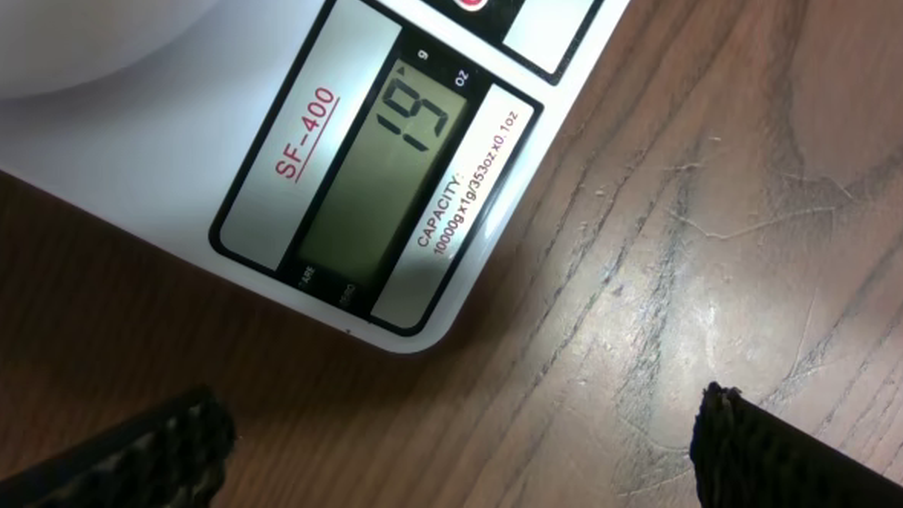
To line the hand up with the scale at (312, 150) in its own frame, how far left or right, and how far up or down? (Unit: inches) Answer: 1.4 in to the left / 1.6 in up.
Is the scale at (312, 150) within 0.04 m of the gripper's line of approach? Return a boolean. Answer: False
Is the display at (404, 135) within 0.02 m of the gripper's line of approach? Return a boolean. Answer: False
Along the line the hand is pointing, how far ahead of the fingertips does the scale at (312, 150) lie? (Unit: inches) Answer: 1.7 in.
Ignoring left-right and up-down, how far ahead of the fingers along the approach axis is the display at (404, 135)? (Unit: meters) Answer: 0.048 m.
